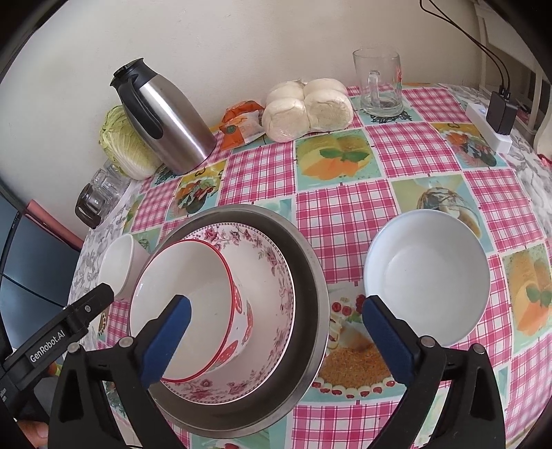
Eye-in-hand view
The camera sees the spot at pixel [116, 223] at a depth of 452 mm.
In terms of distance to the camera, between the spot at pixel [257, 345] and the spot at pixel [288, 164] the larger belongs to the spot at pixel [288, 164].
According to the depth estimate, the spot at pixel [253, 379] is 138 mm from the camera.
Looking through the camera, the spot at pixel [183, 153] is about 379 mm away.
